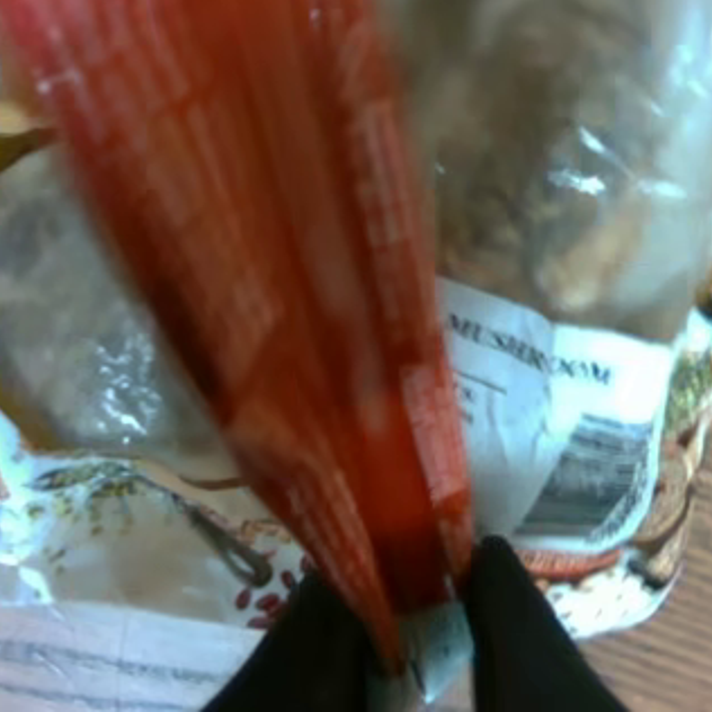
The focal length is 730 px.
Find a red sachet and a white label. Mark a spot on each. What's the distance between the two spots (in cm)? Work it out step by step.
Red sachet: pixel (188, 10), depth ~ 7.5 cm
White label: pixel (562, 386), depth ~ 8.1 cm
Offset in the image plane ~ 5.6 cm
Depth offset = 8.1 - 7.5 = 0.6 cm
Total distance = sqrt(offset in the image plane**2 + depth offset**2) = sqrt(5.6**2 + 0.6**2) = 5.6 cm
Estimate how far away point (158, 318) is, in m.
0.08
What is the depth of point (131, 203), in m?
0.08
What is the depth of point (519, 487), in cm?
8.6
